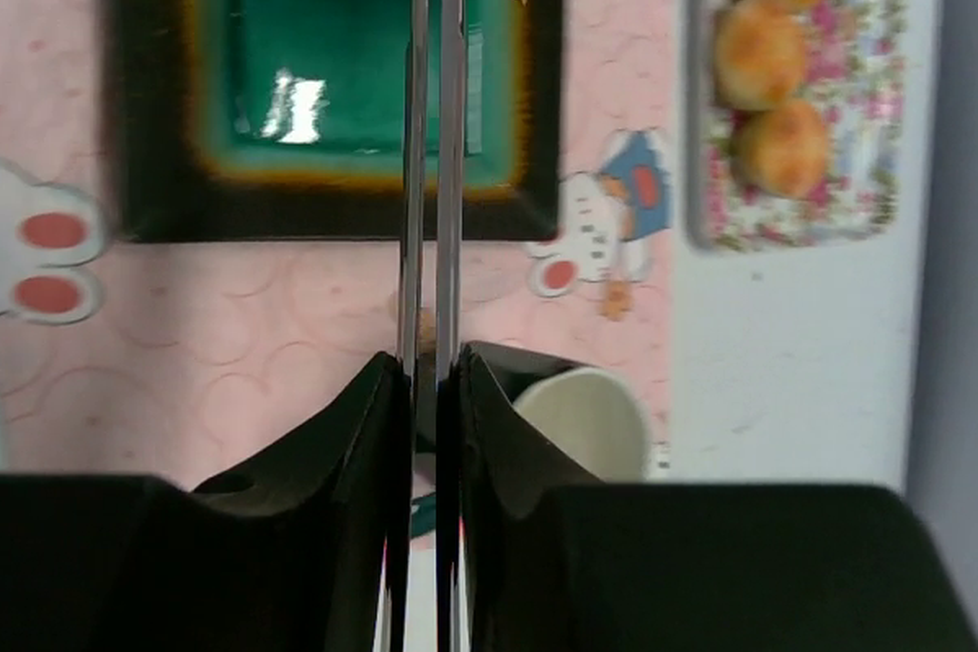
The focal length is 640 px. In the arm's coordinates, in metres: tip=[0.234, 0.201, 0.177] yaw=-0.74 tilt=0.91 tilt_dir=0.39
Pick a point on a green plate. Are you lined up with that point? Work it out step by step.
Green plate: at (262, 5)
Going straight down, the gripper lands at: (268, 303)
Offset right in the picture ≈ -0.003 m
Offset up in the picture ≈ 0.128 m
Picture right, in the arm's axes = (cos(yaw), sin(yaw)) = (cos(-0.74), sin(-0.74)) = (0.738, -0.674)
Picture up, in the arm's axes = (-sin(yaw), cos(yaw)) = (0.674, 0.738)
Move = offset right × picture right + offset up × picture up = -0.003 × (0.738, -0.674) + 0.128 × (0.674, 0.738) = (0.084, 0.096) m
Target = tip + move = (0.234, 0.201) + (0.084, 0.096) = (0.318, 0.297) m
Length of the move = √(0.084² + 0.096²) = 0.128 m
Lined up (within 0.02 m)? 0.128 ≥ 0.02, so no
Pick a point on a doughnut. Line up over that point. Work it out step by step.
Doughnut: at (758, 46)
Going straight down, the gripper lands at: (268, 303)
Offset right in the picture ≈ 0.276 m
Offset up in the picture ≈ 0.145 m
Picture right, in the arm's axes = (cos(yaw), sin(yaw)) = (cos(-0.74), sin(-0.74)) = (0.738, -0.674)
Picture up, in the arm's axes = (-sin(yaw), cos(yaw)) = (0.674, 0.738)
Move = offset right × picture right + offset up × picture up = 0.276 × (0.738, -0.674) + 0.145 × (0.674, 0.738) = (0.301, -0.079) m
Target = tip + move = (0.234, 0.201) + (0.301, -0.079) = (0.535, 0.122) m
Length of the move = √(0.301² + (-0.079)²) = 0.311 m
Lined up before moving (within 0.02 m)? 0.311 ≥ 0.02, so no
